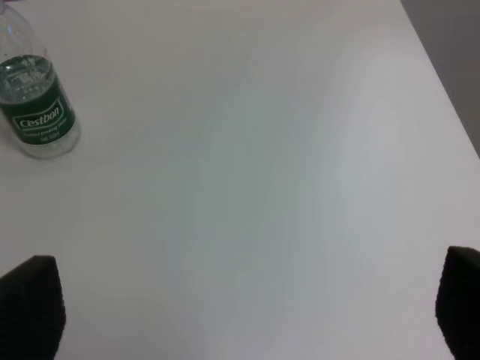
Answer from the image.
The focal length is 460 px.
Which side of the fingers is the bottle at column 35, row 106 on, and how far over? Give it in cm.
12.4 cm left
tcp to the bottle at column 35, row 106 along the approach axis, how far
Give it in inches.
7.3 in
